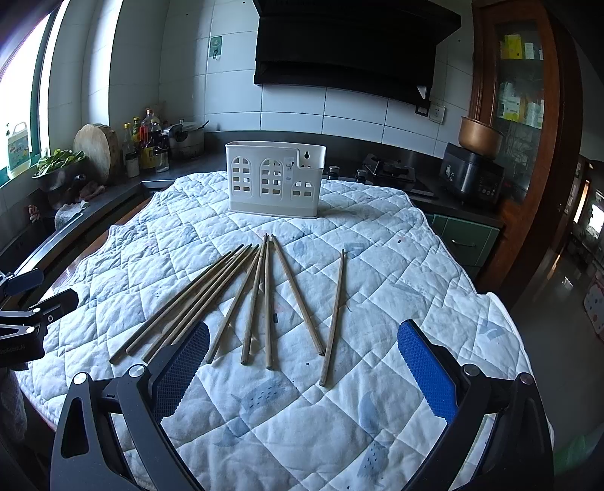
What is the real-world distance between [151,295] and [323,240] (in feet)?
0.969

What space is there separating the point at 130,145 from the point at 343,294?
1.142 metres

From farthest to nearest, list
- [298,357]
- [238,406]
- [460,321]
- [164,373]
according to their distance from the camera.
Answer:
1. [460,321]
2. [298,357]
3. [238,406]
4. [164,373]

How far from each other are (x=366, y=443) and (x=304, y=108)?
1280mm

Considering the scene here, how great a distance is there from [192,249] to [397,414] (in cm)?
36.4

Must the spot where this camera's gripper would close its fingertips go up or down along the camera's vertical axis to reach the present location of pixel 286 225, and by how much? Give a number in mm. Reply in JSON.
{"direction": "up", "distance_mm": 97}

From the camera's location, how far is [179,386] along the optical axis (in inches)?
2.83

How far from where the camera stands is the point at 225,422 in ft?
0.507

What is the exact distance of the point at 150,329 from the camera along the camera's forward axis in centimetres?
21.7

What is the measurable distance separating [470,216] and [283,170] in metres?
0.787

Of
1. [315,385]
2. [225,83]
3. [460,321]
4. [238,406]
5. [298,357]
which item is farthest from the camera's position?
[225,83]

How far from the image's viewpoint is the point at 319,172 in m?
0.421

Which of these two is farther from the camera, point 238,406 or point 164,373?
point 238,406

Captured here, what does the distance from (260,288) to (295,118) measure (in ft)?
3.551

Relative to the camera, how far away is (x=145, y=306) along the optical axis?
0.248 m

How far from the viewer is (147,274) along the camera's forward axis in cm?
29.4

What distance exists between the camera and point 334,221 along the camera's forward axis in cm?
47.2

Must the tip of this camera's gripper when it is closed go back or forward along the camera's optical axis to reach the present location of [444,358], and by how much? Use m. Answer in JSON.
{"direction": "back", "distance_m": 0.058}

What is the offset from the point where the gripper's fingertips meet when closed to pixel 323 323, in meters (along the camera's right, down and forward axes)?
(0.025, 0.040, 0.131)

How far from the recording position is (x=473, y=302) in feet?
0.915

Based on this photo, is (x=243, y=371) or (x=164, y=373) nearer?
(x=164, y=373)

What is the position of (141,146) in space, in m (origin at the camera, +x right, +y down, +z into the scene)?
(-0.709, -0.492, 0.768)

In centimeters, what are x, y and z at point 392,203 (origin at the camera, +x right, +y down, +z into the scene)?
(25.6, -15.1, 60.1)

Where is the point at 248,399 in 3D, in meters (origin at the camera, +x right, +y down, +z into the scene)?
(-0.047, 0.126, 0.175)

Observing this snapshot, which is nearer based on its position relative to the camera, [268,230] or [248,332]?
[248,332]

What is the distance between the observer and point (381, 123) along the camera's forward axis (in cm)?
103.5

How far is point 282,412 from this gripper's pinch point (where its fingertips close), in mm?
108
